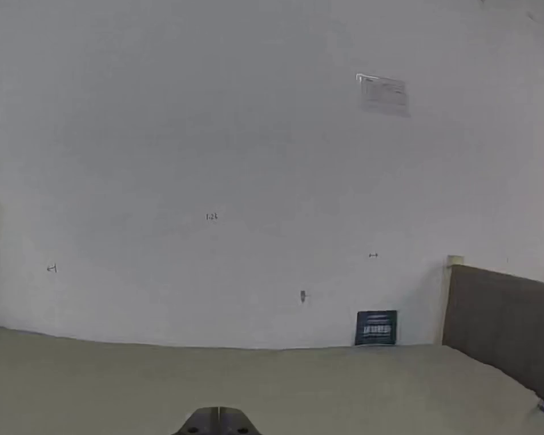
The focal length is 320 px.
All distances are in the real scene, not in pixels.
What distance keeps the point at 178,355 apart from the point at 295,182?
73.4cm

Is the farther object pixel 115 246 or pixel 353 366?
pixel 115 246

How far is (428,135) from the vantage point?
4.154 feet

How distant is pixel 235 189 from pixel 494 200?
3.835 ft

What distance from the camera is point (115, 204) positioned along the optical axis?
3.623ft

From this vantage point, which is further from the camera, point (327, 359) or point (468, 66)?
point (468, 66)

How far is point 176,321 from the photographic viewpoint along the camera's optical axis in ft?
3.640

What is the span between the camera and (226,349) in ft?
3.502

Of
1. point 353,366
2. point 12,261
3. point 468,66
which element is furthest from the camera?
point 468,66

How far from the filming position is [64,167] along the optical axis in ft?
3.558

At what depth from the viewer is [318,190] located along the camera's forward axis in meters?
1.198

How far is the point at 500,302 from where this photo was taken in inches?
33.44

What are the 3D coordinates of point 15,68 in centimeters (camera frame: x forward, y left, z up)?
(106.2, 110.1, 73.5)

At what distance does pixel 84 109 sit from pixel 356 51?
3.655 ft

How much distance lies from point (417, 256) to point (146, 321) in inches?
42.96

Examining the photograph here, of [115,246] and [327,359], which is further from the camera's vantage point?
[115,246]

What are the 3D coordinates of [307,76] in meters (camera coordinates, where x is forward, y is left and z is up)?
(1.210, -0.149, 0.551)

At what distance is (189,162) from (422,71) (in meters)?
1.073

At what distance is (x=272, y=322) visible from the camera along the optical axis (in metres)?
1.154

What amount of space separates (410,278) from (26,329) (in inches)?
63.41

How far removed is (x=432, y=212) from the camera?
4.112 feet

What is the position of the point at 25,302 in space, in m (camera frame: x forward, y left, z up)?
(1.036, 1.004, -0.323)

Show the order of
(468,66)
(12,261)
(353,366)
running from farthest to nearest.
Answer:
(468,66) → (12,261) → (353,366)
